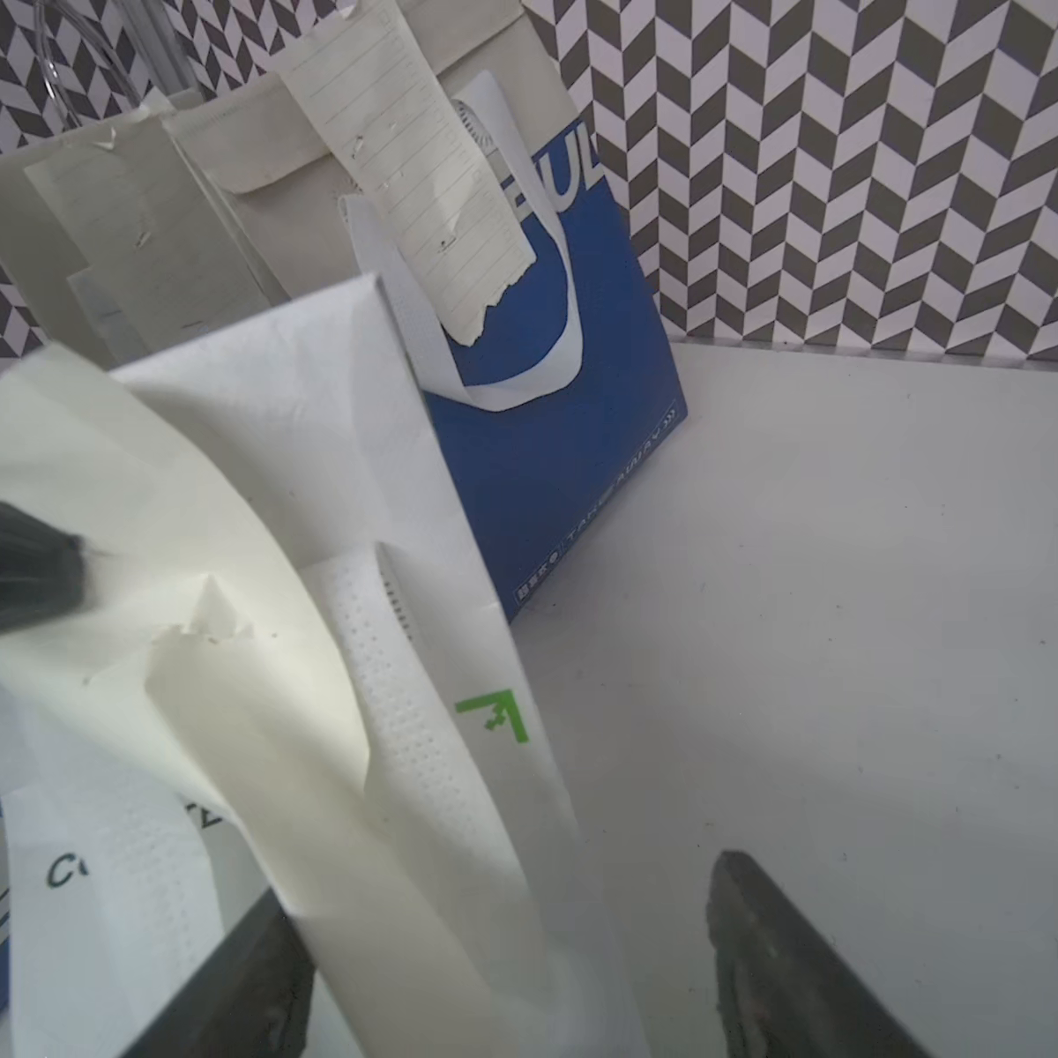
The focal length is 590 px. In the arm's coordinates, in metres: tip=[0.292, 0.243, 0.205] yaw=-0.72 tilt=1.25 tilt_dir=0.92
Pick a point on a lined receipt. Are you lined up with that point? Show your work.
Lined receipt: at (413, 184)
Spot straight below the gripper: (585, 1055)
Error right in the image ≈ -0.029 m
Error up in the image ≈ 0.287 m
Image right, in the arm's axes = (cos(yaw), sin(yaw)) = (cos(-0.72), sin(-0.72)) = (0.752, -0.659)
Image up, in the arm's axes = (-sin(yaw), cos(yaw)) = (0.659, 0.752)
Move = error right × image right + error up × image up = -0.029 × (0.752, -0.659) + 0.287 × (0.659, 0.752) = (0.167, 0.235) m
Target = tip + move = (0.292, 0.243) + (0.167, 0.235) = (0.459, 0.478) m
Length of the move = √(0.167² + 0.235²) = 0.288 m
Lined up (within 0.02 m)? 0.288 ≥ 0.02, so no
